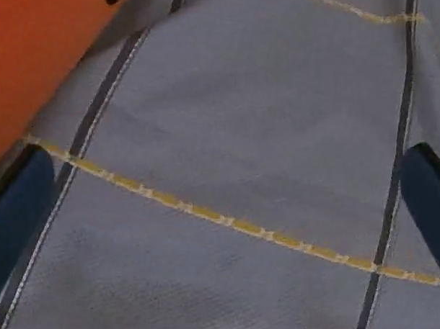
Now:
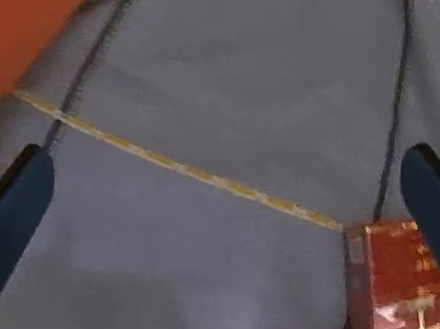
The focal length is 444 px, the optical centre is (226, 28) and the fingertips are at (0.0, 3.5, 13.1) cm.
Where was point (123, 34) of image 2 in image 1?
[129, 78]
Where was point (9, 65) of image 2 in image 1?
[17, 113]
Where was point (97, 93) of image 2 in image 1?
[105, 137]
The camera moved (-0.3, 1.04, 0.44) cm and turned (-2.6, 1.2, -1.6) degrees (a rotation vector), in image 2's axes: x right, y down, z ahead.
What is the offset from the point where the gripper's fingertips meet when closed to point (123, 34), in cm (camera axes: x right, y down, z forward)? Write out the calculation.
Same point in image 1: (129, 78)
Lens distortion: small
Corrected for the turn = (129, 78) rotated by (2.6, -1.2, 1.6) degrees = (119, 55)
Shift in y = 55 - 34 = 21 px
Pixels from centre = 55 - 28 = 27 px
Depth = (focal length × move down - pixels from centre × move ahead) / shift = (444 × 1.04 - 27 × 0.44) / 21 = (461.76 - 11.88) / 21 = 449.88 / 21 = 21.4 cm
Right of the camera = (x - centre x) × depth / focal length = (123 - 226) × 21.4 / 444 = -5.0 cm
Down from the camera = (y - centre y) × depth / focal length = (34 - 28) × 21.4 / 444 = 0.3 cm
Offset = (right, down, depth) - fingertips = (-5.0, 0.3, 21.4) - (0.0, 3.5, 13.1) = (-5.0, -3.2, 8.3) cm
Between the fingers? no
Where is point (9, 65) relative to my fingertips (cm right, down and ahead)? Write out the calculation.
Same point in image 1: (17, 113)
Lens distortion: too large to triangulate
Estimated depth ≈ 16.8 cm
Right of the camera ≈ -9.0 cm
Down from the camera ≈ 1.6 cm
Offset = (right, down, depth) - fingertips = (-9.0, 1.6, 16.8) - (0.0, 3.5, 13.1) = (-9.0, -1.9, 3.7) cm
Between the fingers? no
